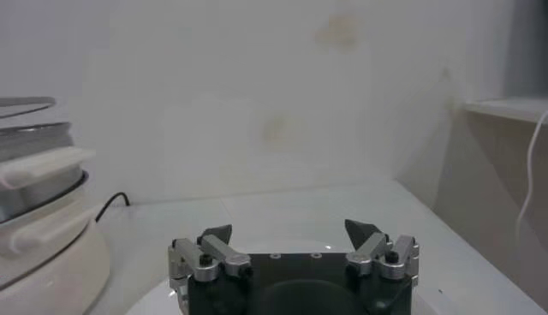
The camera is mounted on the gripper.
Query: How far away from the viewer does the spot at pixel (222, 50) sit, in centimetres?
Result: Around 54.4 centimetres.
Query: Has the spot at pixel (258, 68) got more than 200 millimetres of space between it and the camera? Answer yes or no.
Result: yes
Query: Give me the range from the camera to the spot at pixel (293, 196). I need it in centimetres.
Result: That's 60.0 centimetres.
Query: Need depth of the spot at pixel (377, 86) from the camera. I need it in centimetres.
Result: Around 56.7 centimetres.
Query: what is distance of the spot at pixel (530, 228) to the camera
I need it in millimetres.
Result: About 623 millimetres.
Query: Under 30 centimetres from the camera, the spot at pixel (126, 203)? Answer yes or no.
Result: no
